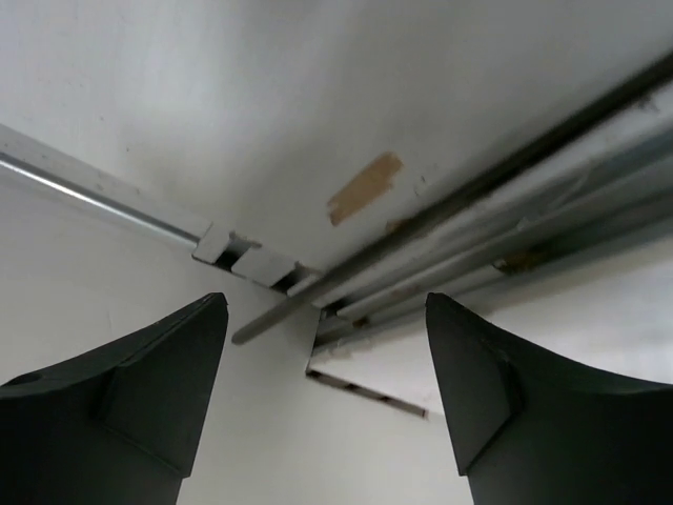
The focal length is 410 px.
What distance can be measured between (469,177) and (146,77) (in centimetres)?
7.0

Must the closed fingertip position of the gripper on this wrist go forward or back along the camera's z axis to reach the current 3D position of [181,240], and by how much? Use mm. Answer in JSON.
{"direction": "forward", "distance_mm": 28}

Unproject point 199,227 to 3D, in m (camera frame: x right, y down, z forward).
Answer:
(-0.057, -0.012, 0.166)

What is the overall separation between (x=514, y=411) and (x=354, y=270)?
68 millimetres

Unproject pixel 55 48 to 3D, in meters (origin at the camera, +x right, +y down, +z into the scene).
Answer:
(-0.057, -0.042, 0.082)

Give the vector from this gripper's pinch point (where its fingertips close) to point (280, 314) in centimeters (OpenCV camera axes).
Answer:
(-1.9, 0.7, 2.4)

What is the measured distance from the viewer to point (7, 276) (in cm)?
19.8

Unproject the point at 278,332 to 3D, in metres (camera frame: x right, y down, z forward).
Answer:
(-0.038, 0.046, 0.255)

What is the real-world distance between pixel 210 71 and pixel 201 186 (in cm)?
4.0

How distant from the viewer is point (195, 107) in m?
0.088

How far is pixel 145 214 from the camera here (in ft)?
0.542

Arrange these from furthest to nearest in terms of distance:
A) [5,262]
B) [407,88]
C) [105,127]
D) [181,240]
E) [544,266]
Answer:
1. [5,262]
2. [181,240]
3. [544,266]
4. [105,127]
5. [407,88]

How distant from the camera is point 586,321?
0.125m

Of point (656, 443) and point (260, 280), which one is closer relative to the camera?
point (656, 443)

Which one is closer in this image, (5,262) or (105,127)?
(105,127)

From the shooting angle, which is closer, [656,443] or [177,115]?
[656,443]

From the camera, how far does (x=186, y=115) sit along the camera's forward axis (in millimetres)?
90

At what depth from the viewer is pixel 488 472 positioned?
0.289 ft

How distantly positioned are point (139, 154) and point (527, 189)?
0.094 meters

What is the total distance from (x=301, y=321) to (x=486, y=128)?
204 millimetres

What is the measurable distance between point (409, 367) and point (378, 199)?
0.123m

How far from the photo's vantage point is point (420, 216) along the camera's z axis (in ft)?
0.342

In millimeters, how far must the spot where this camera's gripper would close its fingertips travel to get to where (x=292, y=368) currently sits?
117

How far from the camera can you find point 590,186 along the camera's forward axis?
10.7 centimetres

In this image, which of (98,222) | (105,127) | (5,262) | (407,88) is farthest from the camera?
(98,222)

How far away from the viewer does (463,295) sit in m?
0.155

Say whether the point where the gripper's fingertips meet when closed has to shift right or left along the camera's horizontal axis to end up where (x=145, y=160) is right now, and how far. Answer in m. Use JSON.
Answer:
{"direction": "left", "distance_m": 0.045}
